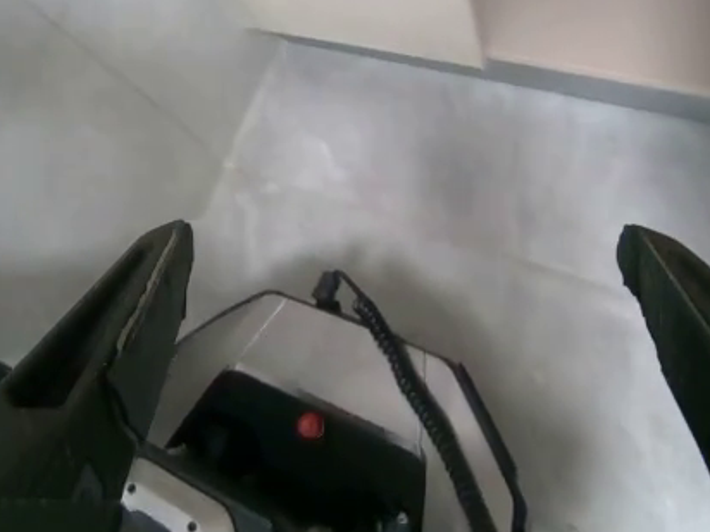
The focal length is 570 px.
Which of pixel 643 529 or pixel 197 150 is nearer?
pixel 643 529

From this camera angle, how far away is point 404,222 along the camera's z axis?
88.5 centimetres

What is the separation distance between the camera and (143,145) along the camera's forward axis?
86.7cm

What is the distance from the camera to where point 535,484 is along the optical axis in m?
0.734

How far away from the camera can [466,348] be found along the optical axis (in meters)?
0.801

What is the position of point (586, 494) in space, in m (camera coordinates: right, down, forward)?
(0.293, 0.289, 0.712)

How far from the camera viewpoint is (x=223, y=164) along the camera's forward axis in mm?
1010

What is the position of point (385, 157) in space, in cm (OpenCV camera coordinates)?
(5.0, -17.8, 92.6)

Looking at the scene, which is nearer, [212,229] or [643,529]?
[643,529]

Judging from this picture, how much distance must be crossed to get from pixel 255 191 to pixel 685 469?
2.464 ft

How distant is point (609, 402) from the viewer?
2.357 ft

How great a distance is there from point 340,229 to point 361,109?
21.6cm

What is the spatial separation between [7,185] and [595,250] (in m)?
0.778

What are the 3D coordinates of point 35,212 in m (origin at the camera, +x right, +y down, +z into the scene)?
(-0.428, -0.072, 0.768)

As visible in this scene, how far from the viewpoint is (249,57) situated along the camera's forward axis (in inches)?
38.04

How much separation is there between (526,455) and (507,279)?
0.780 feet

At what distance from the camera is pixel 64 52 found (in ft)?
2.377

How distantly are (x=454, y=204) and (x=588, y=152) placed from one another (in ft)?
0.680

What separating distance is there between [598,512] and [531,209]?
41.1 cm

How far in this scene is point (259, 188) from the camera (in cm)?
99.2
